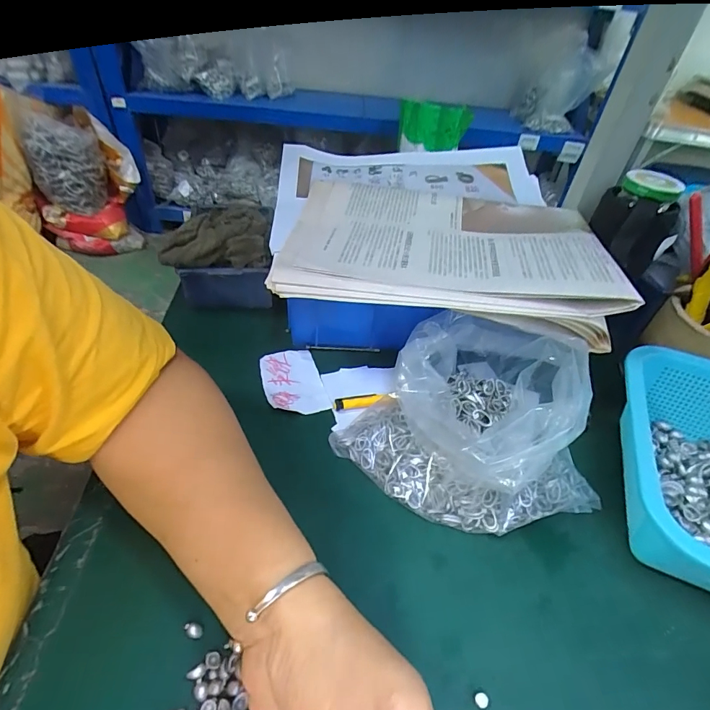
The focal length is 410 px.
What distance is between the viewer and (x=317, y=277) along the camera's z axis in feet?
1.068

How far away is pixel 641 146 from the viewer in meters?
1.323

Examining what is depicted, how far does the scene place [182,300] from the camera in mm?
441

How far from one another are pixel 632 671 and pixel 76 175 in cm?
243.5

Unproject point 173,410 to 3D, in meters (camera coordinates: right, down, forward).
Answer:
(-0.114, 0.035, 0.260)

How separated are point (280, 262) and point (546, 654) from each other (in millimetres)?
327

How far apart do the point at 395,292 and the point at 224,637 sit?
24.8 cm

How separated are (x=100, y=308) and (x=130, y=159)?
2.334m

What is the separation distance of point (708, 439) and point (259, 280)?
17.16 inches

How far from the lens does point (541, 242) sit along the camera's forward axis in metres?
0.364

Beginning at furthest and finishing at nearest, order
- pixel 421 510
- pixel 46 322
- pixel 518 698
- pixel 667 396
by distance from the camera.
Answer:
pixel 667 396, pixel 421 510, pixel 518 698, pixel 46 322

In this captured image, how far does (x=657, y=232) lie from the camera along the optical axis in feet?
1.214

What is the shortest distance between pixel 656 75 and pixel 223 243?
408mm

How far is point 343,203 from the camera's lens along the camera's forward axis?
0.417 metres

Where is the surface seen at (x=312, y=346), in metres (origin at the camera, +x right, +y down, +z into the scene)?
(-0.042, -0.008, 0.413)

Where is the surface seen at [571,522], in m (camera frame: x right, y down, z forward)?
(0.162, 0.125, 0.308)

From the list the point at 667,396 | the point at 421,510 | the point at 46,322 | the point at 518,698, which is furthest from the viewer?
the point at 667,396

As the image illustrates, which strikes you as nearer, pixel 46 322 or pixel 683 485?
pixel 46 322

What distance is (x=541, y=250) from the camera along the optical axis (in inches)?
13.83

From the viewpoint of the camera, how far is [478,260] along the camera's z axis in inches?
13.79

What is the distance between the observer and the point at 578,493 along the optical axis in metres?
0.318

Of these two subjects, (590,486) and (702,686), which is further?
(590,486)

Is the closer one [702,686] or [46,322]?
[46,322]
